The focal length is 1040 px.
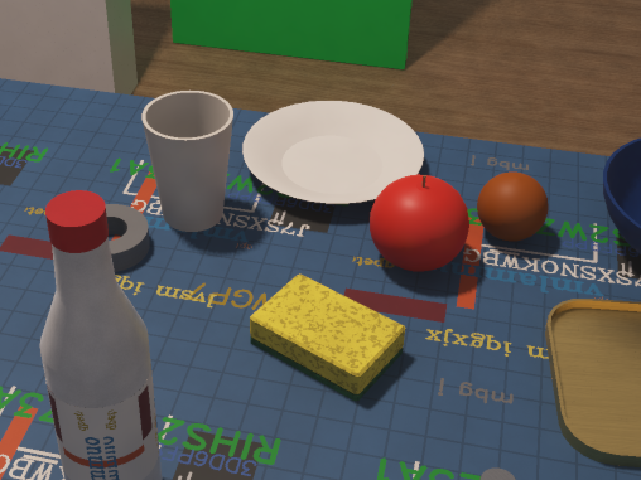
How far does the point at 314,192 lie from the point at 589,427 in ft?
1.036

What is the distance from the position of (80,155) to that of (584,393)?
49.2 cm

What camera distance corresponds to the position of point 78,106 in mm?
1014

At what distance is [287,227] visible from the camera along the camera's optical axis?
0.879 m

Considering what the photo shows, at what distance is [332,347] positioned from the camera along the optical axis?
0.733 metres

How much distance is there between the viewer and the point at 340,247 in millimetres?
861

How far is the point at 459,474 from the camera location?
68.7 centimetres

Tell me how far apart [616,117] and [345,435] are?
1772 millimetres

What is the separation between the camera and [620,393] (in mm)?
744

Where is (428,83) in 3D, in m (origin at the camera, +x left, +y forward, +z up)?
(-0.247, 2.405, 0.359)

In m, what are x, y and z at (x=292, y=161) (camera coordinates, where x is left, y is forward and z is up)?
(0.026, 0.945, 0.071)

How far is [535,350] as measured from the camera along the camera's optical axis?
0.777m

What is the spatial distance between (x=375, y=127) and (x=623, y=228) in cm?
25.9

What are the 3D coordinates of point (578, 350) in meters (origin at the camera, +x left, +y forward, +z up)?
(-0.188, 0.775, -0.081)

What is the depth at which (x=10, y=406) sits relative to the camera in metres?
0.715

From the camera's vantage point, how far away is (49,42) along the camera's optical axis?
2170mm
